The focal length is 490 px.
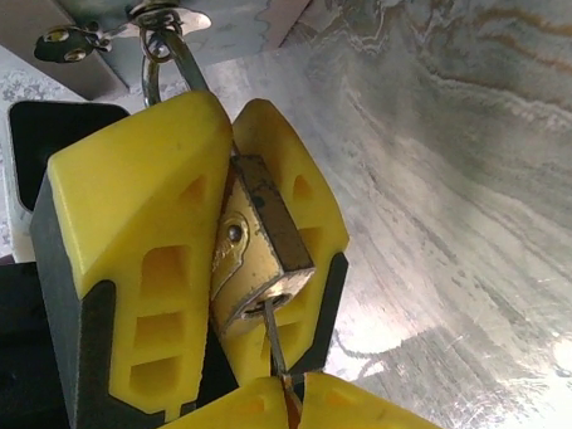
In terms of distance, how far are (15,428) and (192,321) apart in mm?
59

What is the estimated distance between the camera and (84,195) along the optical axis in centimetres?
8.9

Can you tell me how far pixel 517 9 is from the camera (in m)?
0.061

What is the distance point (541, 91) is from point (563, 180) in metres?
0.012

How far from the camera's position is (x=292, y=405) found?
7.8cm

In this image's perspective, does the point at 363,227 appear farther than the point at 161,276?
Yes

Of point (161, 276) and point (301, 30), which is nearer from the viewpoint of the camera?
point (161, 276)

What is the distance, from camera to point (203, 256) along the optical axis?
0.304 feet

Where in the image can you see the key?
(274,349)

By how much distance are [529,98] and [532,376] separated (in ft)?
0.158

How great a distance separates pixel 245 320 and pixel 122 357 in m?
0.024

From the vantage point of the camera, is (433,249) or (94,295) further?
(433,249)

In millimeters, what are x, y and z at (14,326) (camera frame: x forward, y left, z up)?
(127, 71, -29)

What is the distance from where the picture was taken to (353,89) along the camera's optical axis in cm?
12.6

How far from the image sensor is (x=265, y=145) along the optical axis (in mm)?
99

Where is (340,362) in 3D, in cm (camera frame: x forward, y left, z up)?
(26.8, -3.0, -8.1)

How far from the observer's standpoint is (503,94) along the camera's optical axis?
69 mm

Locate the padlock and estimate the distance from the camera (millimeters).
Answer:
[257,244], 87 millimeters

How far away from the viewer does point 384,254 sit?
14.2cm
